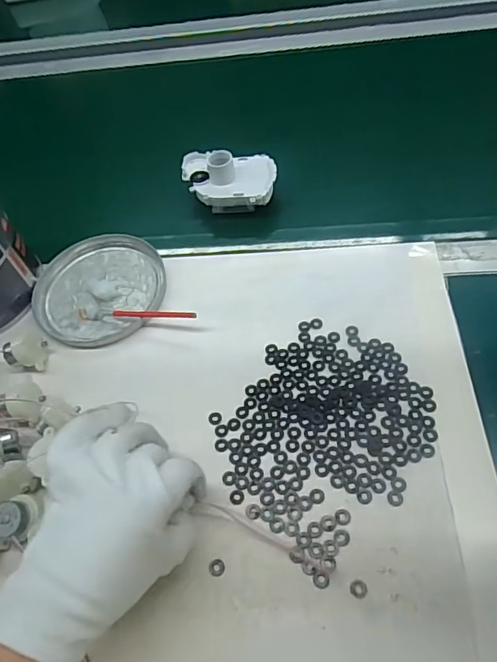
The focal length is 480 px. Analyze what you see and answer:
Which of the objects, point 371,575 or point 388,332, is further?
point 388,332

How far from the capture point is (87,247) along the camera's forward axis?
0.507 metres

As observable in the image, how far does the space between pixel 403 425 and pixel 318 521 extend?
3.82 inches

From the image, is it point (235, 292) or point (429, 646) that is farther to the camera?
point (235, 292)

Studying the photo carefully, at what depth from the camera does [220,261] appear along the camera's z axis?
0.475 metres

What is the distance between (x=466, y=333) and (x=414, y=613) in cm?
21.9

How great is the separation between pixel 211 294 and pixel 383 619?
291 millimetres

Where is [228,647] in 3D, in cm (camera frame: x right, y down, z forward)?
(-1.2, 19.9, 29.9)

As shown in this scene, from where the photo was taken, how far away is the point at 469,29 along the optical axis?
2.601 feet

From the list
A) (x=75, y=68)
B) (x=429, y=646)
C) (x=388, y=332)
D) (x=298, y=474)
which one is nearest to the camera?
(x=429, y=646)

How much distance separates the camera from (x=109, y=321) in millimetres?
451

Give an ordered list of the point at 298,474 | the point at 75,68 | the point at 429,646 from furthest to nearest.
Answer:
1. the point at 75,68
2. the point at 298,474
3. the point at 429,646

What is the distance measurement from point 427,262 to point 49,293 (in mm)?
369

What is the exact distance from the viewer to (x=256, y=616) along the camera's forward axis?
306 millimetres

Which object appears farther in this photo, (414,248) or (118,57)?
(118,57)

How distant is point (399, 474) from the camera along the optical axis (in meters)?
0.345

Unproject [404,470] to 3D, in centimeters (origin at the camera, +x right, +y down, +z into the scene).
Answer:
(11.3, 10.1, 34.6)

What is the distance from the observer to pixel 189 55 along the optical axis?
0.899 metres

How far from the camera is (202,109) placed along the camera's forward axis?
0.963 m

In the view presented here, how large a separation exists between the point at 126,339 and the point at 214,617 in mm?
238

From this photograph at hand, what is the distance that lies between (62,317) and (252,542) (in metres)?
0.275

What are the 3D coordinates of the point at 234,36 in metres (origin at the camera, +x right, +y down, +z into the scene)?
(-0.027, -0.568, 0.918)

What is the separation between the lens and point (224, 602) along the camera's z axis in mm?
313
